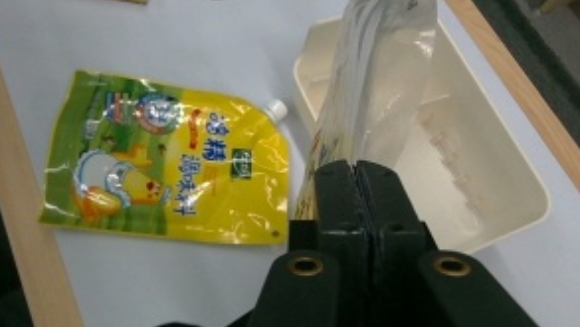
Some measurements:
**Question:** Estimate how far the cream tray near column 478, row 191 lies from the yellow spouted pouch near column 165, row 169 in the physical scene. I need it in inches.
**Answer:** 11.7

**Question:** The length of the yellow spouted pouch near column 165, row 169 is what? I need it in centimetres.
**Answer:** 20.0

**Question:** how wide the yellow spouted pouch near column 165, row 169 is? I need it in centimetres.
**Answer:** 13.9

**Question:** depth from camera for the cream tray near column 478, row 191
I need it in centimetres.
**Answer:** 42.2

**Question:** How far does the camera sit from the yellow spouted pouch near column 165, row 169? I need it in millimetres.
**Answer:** 378

